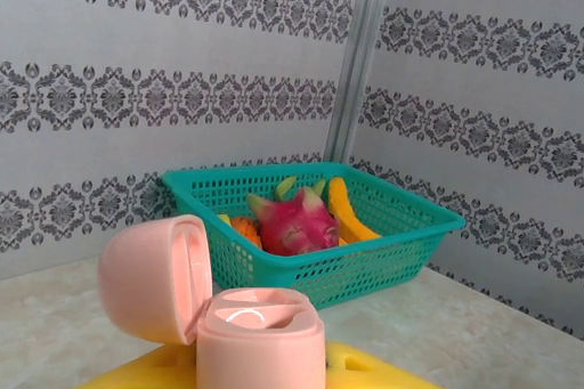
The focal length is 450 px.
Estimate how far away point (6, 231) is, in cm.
48.6
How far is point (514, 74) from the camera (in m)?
0.644
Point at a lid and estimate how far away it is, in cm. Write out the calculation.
Pixel: (155, 274)
Endpoints: (155, 220), (155, 341)
Apparent size = 341 - 220 = 121 px
Real size ~ 2.1 cm
Distance = focal length * real size / apparent size = 450 * 2.1 / 121 = 7.8 cm
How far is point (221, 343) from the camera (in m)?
0.065
